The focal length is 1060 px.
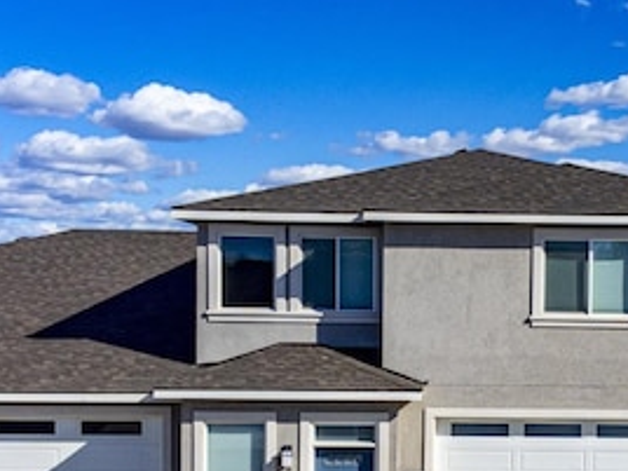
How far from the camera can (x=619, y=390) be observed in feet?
46.8

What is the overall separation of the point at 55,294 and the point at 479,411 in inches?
304

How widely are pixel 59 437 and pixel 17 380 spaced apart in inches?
37.6

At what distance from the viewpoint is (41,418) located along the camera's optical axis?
15086mm

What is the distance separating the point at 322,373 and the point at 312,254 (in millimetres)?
2003

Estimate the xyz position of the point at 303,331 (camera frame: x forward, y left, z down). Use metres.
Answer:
(15.26, 0.14, 1.38)

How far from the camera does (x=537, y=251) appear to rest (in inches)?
571

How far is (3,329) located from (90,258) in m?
3.19

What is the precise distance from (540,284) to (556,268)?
340 millimetres

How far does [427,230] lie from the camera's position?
1479 cm

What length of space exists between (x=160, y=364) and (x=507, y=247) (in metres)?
5.20

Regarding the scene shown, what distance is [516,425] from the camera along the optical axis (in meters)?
14.5

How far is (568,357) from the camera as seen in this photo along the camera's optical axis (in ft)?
47.2

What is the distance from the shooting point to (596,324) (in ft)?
47.0

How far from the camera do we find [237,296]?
50.6ft

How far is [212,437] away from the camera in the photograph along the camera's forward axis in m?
14.1

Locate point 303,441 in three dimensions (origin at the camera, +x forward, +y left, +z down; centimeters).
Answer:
(1393, 14, 273)

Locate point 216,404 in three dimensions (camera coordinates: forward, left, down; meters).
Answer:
(14.03, 1.26, 2.22)
